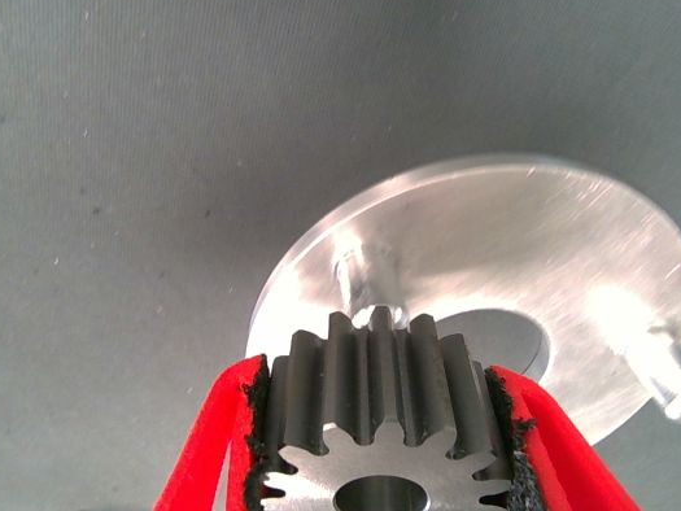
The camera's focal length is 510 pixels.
How far is the gear seen at (378, 446) from me, looking through this camera? A rough figure will do. Reply in plain English.
About 8 centimeters.
The surface at (81, 223) is how far from the camera? A rough figure will do. Reply in plain English.
The camera is 12 centimeters from the surface at (81, 223).
Distance from camera: which is greater, the surface at (74, 66) or the surface at (127, 479)? Reply in plain English.
The surface at (127, 479), by depth.
